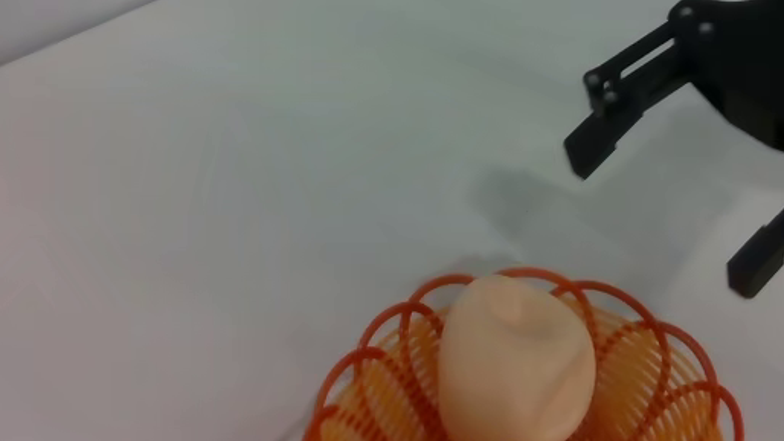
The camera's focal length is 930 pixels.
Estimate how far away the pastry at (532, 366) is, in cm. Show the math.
Actual size ≈ 5.7 cm
Edges: (436, 366), (595, 366)
Apparent size = 595 - 436 = 159 px
Distance = focal length × actual size / apparent size = 930 × 5.7 / 159 = 33.3 cm
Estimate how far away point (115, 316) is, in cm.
36.5
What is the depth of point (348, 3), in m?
0.65
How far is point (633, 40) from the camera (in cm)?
70.9
